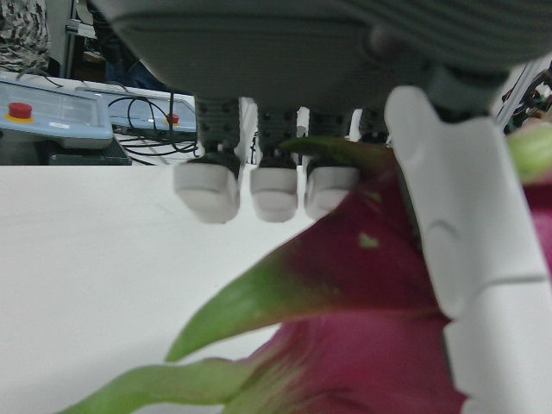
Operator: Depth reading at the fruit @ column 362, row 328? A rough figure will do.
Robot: Roughly 11 cm
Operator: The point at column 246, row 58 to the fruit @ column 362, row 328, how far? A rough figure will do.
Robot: Roughly 8 cm
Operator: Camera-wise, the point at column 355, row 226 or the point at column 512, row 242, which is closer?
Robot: The point at column 512, row 242
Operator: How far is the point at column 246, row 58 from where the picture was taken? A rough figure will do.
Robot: Roughly 8 cm
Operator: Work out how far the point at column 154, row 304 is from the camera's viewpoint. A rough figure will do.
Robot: Roughly 36 cm
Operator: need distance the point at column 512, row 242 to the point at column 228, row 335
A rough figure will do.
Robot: Roughly 8 cm
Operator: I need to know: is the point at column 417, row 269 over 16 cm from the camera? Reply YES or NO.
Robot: NO
